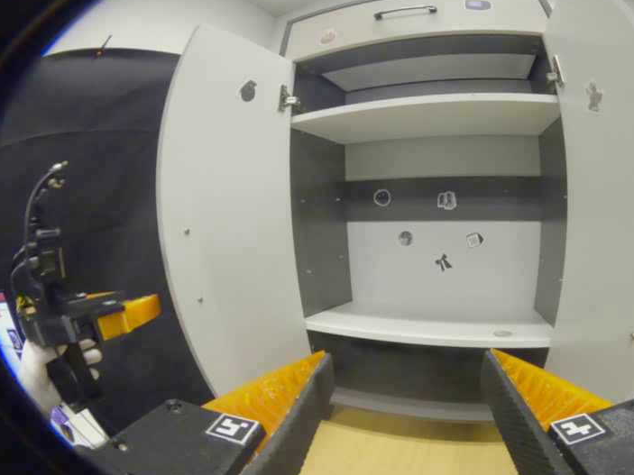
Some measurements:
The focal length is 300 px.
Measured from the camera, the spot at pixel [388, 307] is 30.0 in away.
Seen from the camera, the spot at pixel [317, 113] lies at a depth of 19.1 in.
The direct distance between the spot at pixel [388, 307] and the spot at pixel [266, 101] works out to 25.6 in.
